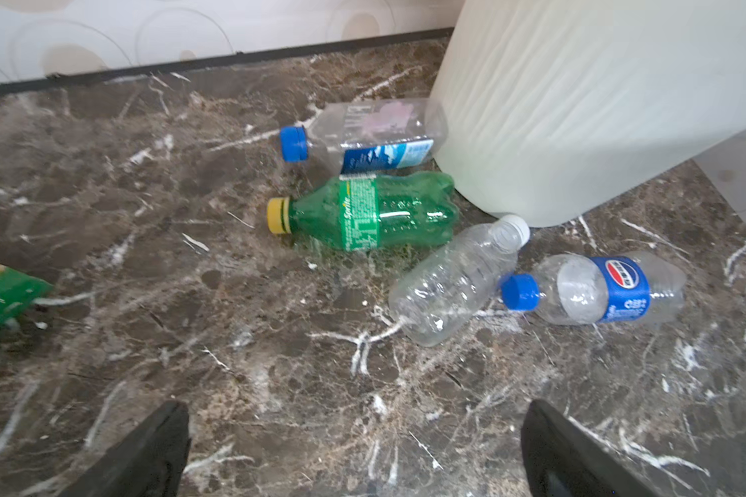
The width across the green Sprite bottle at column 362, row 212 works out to 58 millimetres.
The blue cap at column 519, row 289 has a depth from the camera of 292 millimetres.
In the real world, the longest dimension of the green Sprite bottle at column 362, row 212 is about 160 millimetres.
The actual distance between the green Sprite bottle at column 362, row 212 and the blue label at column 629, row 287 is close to 237 millimetres.
